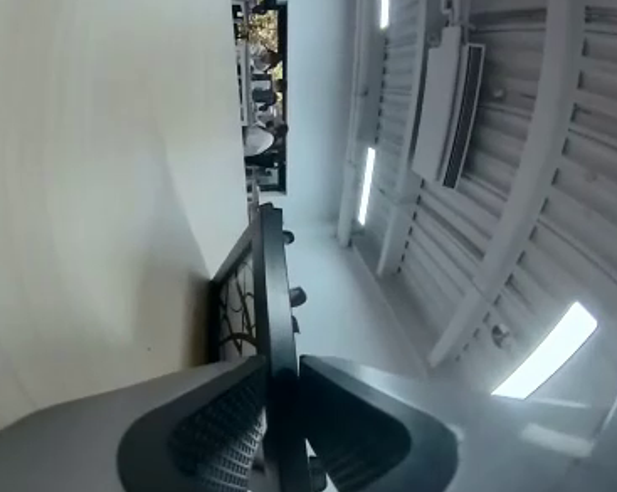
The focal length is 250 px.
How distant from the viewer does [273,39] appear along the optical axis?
2741 mm

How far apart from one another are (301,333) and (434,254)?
1575mm

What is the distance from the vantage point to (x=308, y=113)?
3276 millimetres

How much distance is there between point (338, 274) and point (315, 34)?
3.20 metres

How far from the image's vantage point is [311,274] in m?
3.18

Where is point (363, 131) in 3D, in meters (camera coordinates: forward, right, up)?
(3.133, 0.738, 1.497)

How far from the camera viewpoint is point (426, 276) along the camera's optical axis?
2610mm

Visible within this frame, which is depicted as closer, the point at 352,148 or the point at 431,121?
the point at 431,121

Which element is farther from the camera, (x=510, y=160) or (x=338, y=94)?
(x=338, y=94)

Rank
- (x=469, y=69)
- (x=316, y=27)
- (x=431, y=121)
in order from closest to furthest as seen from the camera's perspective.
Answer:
(x=469, y=69) → (x=431, y=121) → (x=316, y=27)

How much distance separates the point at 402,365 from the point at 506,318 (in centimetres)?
104.9

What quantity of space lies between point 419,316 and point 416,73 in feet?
8.16

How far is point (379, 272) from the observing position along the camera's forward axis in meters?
3.14

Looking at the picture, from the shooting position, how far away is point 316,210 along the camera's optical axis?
13.274 feet

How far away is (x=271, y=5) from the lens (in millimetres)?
2447

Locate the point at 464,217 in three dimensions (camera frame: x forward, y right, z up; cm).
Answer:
(201.8, 135.5, 24.0)

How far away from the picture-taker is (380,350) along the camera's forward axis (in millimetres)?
2397

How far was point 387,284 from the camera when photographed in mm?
3045

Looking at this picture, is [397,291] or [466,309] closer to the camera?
[466,309]

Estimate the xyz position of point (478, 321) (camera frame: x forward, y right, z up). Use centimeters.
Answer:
(186.8, 140.6, -63.1)

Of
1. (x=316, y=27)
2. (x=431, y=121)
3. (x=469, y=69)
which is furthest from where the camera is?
(x=316, y=27)

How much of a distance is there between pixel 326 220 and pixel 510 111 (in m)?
2.95

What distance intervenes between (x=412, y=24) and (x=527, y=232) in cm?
247.3
